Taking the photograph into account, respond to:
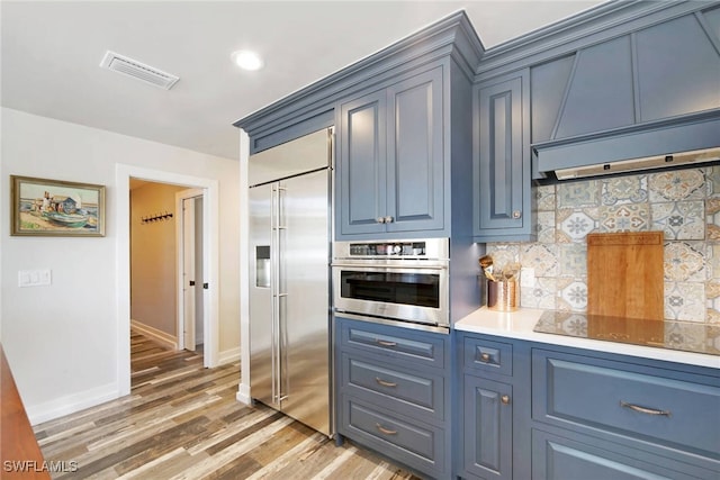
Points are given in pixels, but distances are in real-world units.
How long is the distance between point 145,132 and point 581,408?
367cm

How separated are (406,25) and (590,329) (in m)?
1.70

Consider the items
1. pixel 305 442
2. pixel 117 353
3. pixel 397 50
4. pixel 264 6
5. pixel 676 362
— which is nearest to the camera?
pixel 676 362

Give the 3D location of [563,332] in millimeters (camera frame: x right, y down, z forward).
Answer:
(918, 417, 1447)

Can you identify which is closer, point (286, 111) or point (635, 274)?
point (635, 274)

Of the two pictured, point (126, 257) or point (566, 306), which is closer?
point (566, 306)

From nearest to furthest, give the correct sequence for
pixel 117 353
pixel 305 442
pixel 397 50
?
pixel 397 50 → pixel 305 442 → pixel 117 353

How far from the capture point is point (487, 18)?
5.05ft

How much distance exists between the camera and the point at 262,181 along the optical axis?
250 centimetres

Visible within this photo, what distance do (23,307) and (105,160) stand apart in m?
1.33

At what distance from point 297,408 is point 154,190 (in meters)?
4.00

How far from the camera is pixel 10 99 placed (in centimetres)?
227

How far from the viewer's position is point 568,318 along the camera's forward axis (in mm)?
1715

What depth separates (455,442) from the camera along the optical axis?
162 centimetres

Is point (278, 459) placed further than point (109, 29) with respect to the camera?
Yes

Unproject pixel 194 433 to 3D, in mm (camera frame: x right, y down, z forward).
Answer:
(-1179, 1375, 2273)

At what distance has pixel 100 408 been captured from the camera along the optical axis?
2670mm

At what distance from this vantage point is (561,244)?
6.34 feet

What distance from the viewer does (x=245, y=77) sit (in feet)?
6.63

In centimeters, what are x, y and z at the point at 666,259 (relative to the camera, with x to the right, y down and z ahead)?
(158, 10, 165)

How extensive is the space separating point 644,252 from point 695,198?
1.10ft

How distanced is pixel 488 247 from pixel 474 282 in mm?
354

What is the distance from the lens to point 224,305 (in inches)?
144
